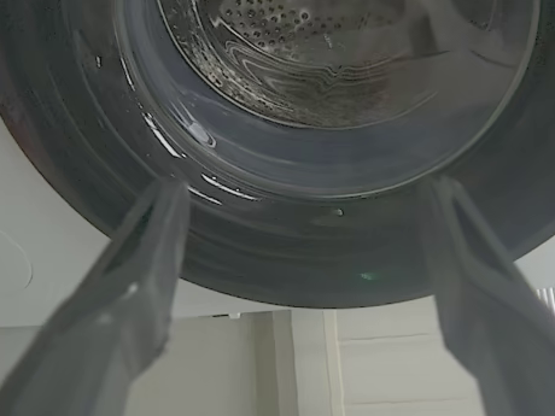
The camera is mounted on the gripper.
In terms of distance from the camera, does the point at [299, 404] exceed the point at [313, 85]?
Yep
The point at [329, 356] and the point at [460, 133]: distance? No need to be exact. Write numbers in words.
One hundred seventy-four centimetres
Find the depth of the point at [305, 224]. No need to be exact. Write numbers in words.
Fifty-two centimetres
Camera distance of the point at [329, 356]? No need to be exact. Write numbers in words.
Two hundred eleven centimetres
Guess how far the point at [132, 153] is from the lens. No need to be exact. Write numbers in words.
Forty-eight centimetres
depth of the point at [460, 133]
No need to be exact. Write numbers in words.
Forty-seven centimetres
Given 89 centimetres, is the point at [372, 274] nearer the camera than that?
Yep
